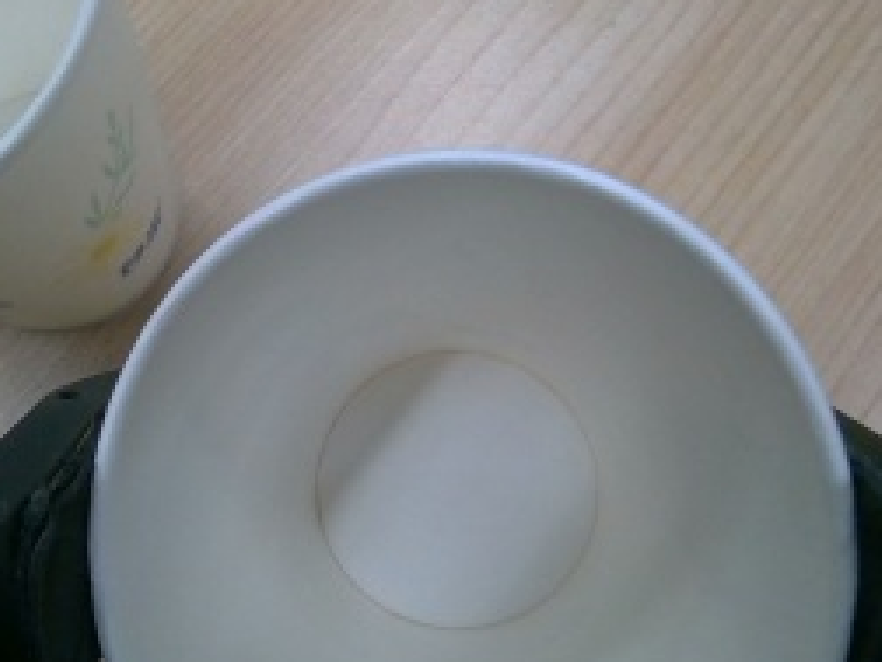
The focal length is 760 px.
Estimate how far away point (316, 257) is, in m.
0.087
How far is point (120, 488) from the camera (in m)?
0.079
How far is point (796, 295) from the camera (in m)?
0.160
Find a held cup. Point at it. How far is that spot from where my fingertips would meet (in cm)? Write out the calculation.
Where the fingertips would meet: pixel (407, 457), depth ~ 11.4 cm
Held cup: pixel (470, 513), depth ~ 13.3 cm
Forward = object depth - fingertip depth = 13.3 - 11.4 = 1.9 cm
Right of the fingertips ~ 1.3 cm
Down from the fingertips ~ 1.1 cm
Total distance = sqrt(forward**2 + right**2 + down**2) = sqrt(1.9**2 + 1.3**2 + 1.1**2) = 2.6 cm
